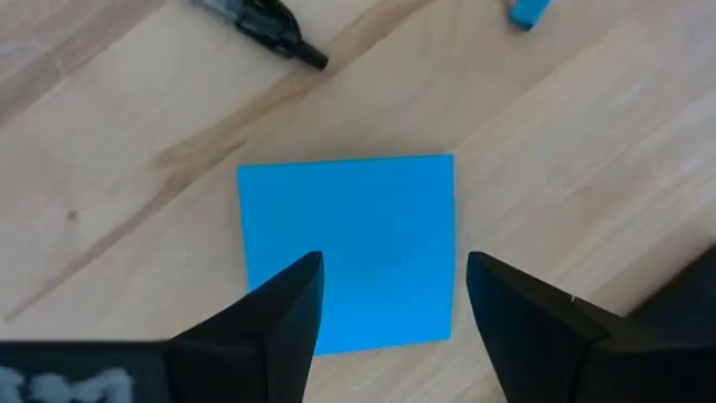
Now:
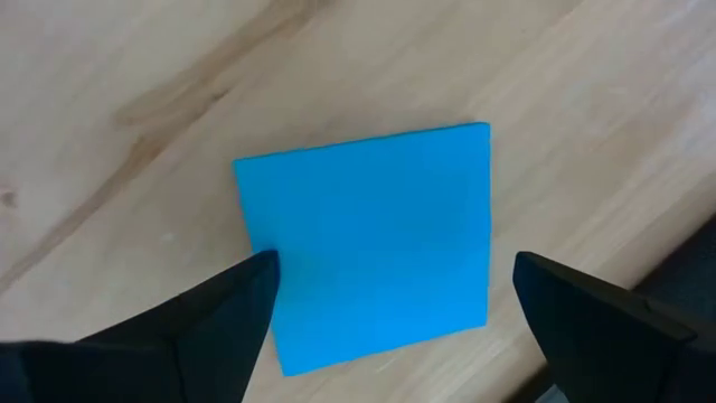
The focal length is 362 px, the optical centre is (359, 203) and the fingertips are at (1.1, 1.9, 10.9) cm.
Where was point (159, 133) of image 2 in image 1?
[186, 173]
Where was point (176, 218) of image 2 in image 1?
[194, 239]
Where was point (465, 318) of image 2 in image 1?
[431, 329]
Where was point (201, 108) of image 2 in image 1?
[221, 155]
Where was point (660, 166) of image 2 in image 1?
[622, 222]
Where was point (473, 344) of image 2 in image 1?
[444, 373]
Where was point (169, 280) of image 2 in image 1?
[184, 288]
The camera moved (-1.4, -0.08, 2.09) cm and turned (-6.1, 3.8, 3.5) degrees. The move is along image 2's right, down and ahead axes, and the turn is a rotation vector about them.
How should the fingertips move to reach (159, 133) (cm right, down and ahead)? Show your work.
Same point in image 1: (186, 173)
Lens distortion: small
With the camera's turn undone = (186, 173) rotated by (6.1, -3.8, -3.5) degrees = (150, 144)
Disparity in y = 144 - 133 = 11 px
Pixels from centre = 144 - 203 = -59 px
Depth = (focal length * move down - pixels from centre * move ahead) / disparity = (362 * (-0.08) - (-59) * 2.09) / 11 = (-28.96 - (-123.31)) / 11 = 94.35 / 11 = 8.6 cm
Right of the camera = (x - centre x) * depth / focal length = (159 - 359) * 8.6 / 362 = -4.8 cm
Down from the camera = (y - centre y) * depth / focal length = (133 - 203) * 8.6 / 362 = -1.7 cm
Offset = (right, down, depth) - fingertips = (-4.8, -1.7, 8.6) - (1.1, 1.9, 10.9) = (-5.9, -3.6, -2.3) cm
Between the fingers? no
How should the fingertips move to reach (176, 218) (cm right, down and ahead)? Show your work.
Same point in image 1: (194, 239)
Lens distortion: small
With the camera's turn undone = (194, 239) rotated by (6.1, -3.8, -3.5) degrees = (167, 212)
Disparity in x = 167 - 176 = -9 px, too small to triangulate
Depth ≈ 9.7 cm
Right of the camera = (x - centre x) * depth / focal length = (176 - 359) * 9.7 / 362 = -4.9 cm
Down from the camera = (y - centre y) * depth / focal length = (218 - 203) * 9.7 / 362 = 0.4 cm
Offset = (right, down, depth) - fingertips = (-4.9, 0.4, 9.7) - (1.1, 1.9, 10.9) = (-6.0, -1.5, -1.2) cm
Between the fingers? no
